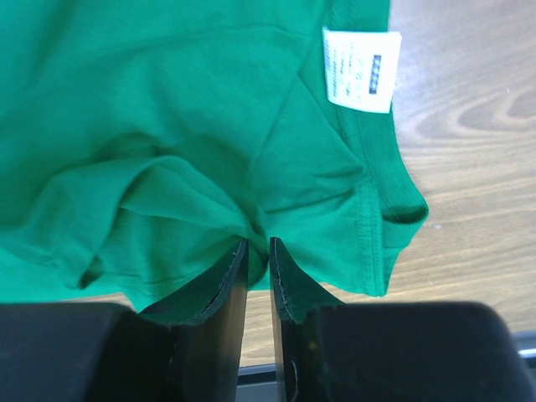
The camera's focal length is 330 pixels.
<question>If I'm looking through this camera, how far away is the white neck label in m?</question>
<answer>0.132 m</answer>
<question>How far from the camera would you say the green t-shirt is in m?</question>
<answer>0.153 m</answer>
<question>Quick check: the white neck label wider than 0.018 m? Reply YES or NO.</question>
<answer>YES</answer>
